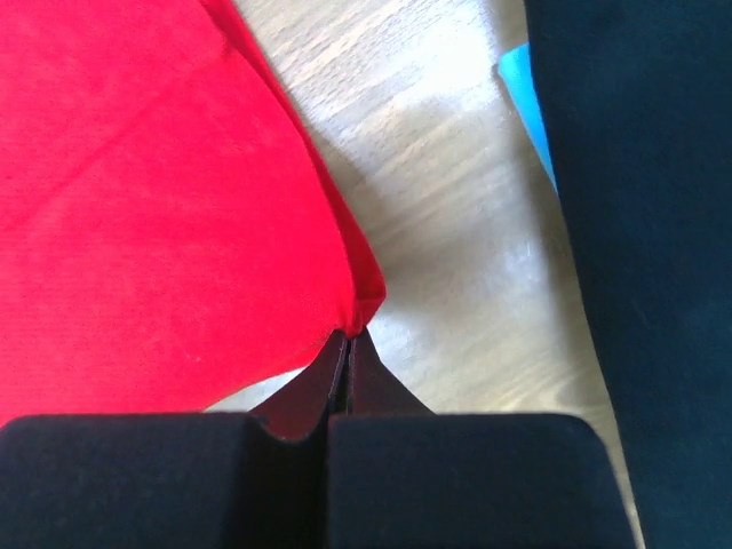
**Point (254, 475) vs point (572, 366): is the first one farther from the camera? Yes or no?**
no

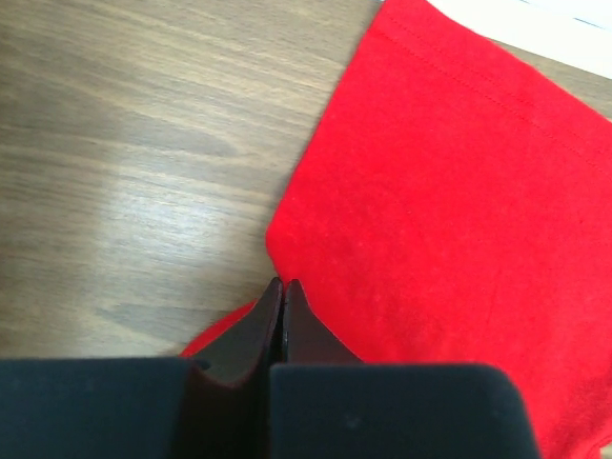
**Point (51, 53) vs point (537, 225): is the first one farther from the camera? Yes or no?**
no

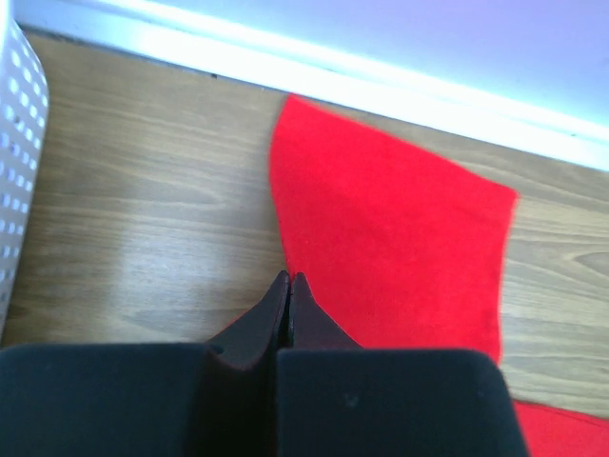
**Point (319, 327) vs point (583, 62): is the first one farther from the camera? Yes or no?**
no

